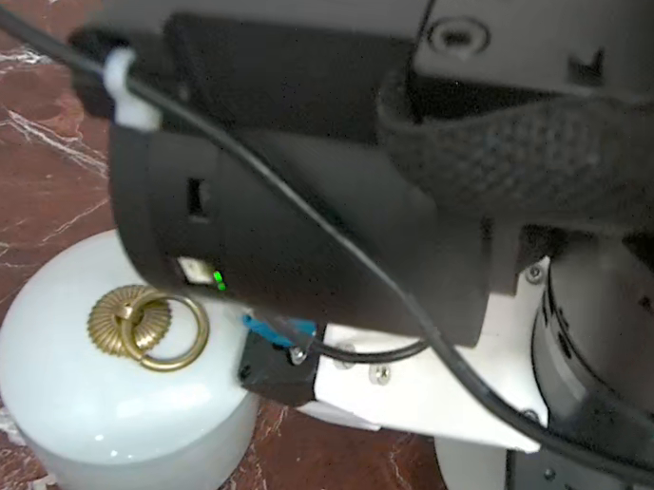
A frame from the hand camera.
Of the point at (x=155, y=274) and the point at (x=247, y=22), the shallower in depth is the point at (x=247, y=22).
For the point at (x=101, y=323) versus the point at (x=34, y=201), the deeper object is the point at (x=34, y=201).
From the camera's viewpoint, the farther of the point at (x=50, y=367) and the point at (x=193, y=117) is the point at (x=50, y=367).
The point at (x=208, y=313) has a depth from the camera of 214 mm.
